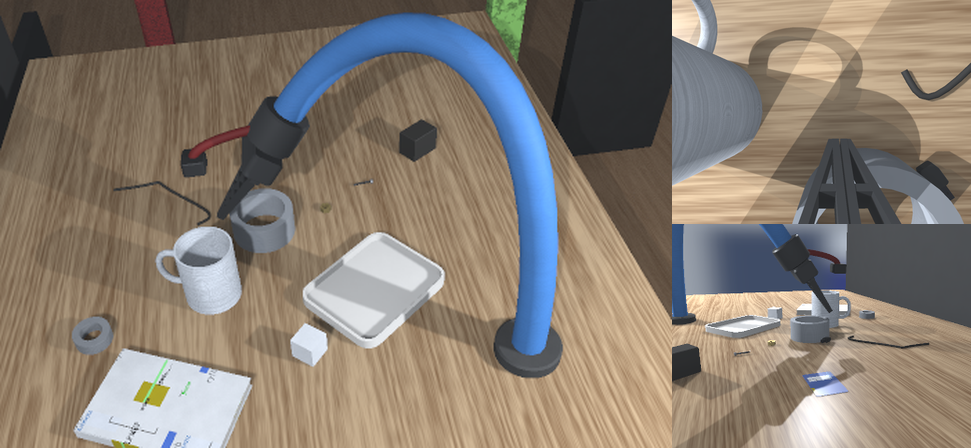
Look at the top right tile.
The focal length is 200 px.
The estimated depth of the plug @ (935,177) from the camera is fifteen centimetres.
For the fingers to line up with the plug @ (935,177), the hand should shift seven centimetres right.
